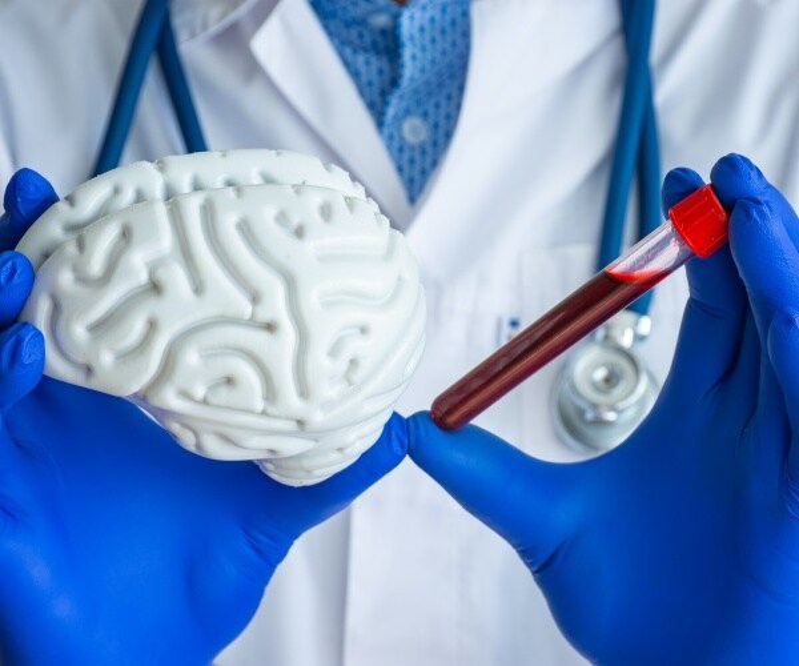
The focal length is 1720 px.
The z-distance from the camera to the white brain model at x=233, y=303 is 52 centimeters.
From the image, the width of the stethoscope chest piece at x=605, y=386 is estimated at 4 centimeters.
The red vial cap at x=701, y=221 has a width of 2 centimeters.
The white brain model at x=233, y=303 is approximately 12 centimeters in width.
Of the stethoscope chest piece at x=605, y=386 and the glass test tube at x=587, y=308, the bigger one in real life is the glass test tube.
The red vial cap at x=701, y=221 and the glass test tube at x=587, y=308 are 5 centimeters apart.
